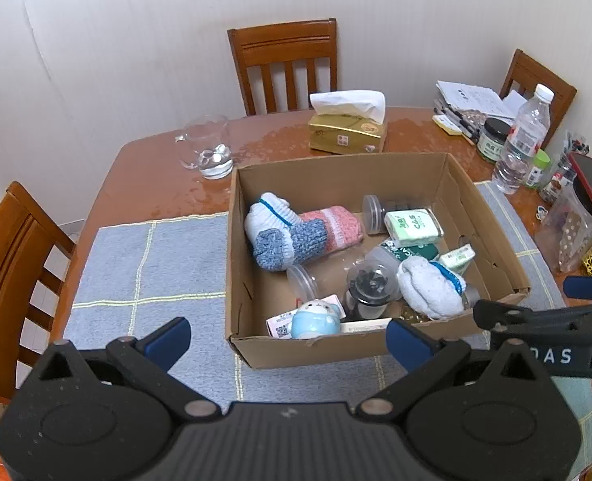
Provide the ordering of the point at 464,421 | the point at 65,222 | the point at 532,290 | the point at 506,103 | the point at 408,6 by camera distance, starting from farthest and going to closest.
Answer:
the point at 65,222 > the point at 506,103 > the point at 408,6 > the point at 532,290 > the point at 464,421

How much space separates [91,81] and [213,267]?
3.619ft

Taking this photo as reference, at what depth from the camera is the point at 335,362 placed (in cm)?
29.7

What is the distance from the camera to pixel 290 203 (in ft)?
1.324

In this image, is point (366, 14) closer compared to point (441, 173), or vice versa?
point (441, 173)

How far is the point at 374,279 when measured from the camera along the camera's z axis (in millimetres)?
293

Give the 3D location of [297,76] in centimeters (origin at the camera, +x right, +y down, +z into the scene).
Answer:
(0.8, -62.7, 102.4)

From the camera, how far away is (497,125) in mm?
478

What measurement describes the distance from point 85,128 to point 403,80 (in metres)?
1.410

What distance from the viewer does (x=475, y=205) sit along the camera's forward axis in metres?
0.319

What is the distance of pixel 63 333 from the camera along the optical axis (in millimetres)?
328

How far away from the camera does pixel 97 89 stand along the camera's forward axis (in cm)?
91.3

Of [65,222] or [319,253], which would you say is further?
[65,222]

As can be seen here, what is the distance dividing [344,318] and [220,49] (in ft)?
3.460

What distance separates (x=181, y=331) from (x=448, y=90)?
4.028ft

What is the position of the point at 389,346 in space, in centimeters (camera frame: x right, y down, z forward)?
(4.5, 5.0, 13.3)

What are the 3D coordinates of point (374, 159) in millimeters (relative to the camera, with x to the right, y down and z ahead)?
(99, -102, 361)

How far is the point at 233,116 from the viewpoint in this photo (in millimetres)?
1155

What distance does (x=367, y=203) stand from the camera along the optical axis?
386 millimetres

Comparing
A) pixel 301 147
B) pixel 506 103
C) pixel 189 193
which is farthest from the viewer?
pixel 506 103

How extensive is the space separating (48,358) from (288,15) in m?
1.157

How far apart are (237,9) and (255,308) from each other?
102.0 cm

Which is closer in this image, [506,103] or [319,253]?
[319,253]
